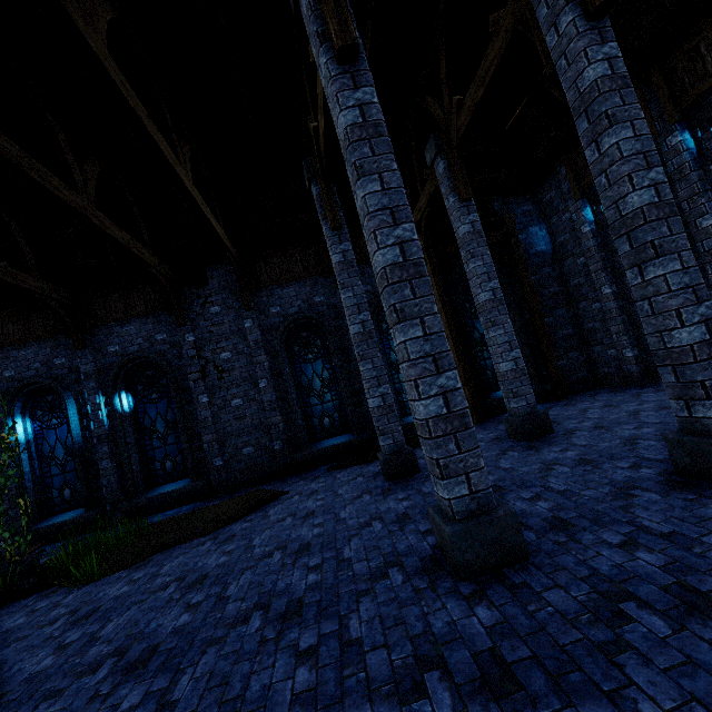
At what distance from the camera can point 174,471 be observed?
11.0 meters

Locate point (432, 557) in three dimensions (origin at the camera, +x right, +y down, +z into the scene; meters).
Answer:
(0.84, 2.23, 3.94)

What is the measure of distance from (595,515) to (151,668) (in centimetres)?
472

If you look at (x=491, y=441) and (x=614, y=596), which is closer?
(x=614, y=596)

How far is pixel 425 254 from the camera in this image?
1153 centimetres

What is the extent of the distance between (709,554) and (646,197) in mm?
3623

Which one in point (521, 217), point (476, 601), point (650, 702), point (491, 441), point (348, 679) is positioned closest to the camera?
point (650, 702)

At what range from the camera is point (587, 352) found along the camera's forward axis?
11938 mm

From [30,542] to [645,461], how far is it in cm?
1474

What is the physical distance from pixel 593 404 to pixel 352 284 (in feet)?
23.6

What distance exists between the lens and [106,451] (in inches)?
412

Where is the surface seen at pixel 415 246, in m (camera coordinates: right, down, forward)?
(0.63, -1.16, 3.78)

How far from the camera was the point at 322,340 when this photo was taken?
11758mm

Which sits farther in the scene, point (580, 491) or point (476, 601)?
point (580, 491)

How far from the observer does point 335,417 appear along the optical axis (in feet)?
37.8

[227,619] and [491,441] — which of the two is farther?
[491,441]

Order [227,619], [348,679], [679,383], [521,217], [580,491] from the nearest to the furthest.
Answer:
[348,679], [227,619], [679,383], [580,491], [521,217]

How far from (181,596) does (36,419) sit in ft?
32.2

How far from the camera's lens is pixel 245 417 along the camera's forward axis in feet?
35.8

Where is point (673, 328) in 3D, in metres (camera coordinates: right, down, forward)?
(3.55, -0.30, 3.98)

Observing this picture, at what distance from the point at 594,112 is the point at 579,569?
5.01m

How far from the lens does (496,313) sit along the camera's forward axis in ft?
26.1

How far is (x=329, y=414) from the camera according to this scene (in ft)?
37.8
